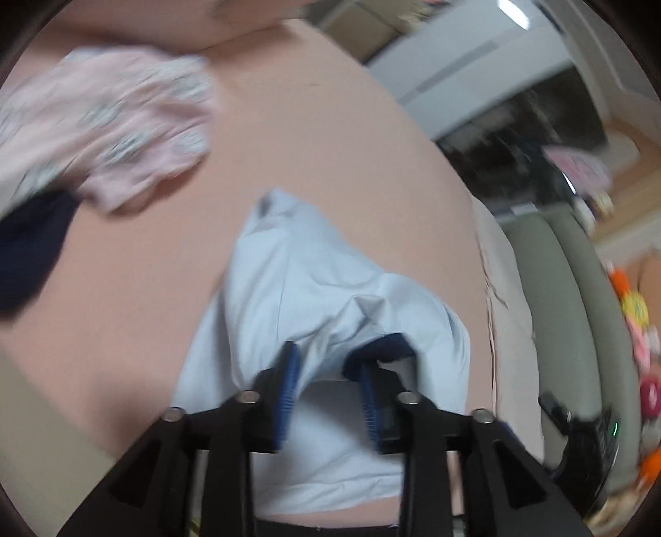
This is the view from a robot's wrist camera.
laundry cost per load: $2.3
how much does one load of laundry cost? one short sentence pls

One load of laundry costs $2.3.

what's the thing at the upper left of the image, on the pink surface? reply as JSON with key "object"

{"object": "crumpled pink patterned cloth"}

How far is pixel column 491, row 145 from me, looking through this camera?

1.560 metres or so.

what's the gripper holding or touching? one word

cloth

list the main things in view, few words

light blue cloth, pink patterned cloth, dark navy cloth, pink sheet, grey-green cushioned panel, colorful toys, black gripper

